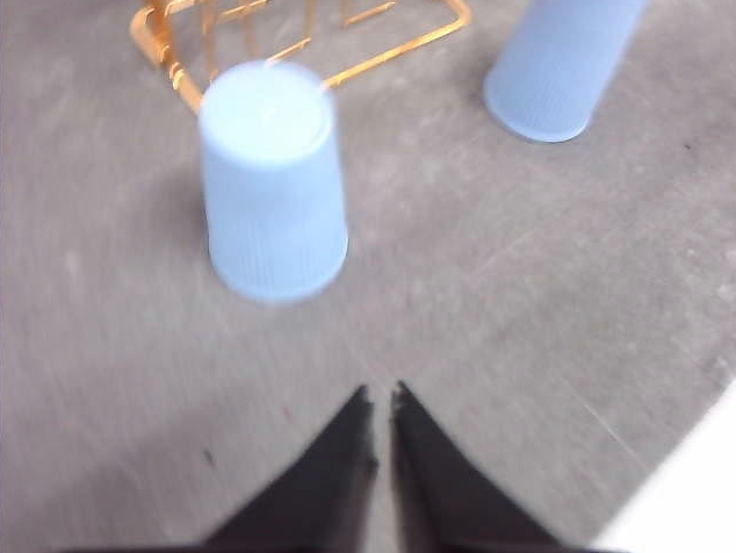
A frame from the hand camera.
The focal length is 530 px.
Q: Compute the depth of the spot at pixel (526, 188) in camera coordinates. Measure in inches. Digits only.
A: 14.3
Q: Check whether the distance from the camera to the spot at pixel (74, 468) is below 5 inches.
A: no
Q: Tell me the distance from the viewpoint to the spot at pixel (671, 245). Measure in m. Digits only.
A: 0.352
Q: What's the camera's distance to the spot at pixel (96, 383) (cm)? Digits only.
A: 28.1
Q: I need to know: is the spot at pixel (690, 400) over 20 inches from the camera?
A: no
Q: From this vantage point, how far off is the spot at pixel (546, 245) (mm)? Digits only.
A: 344
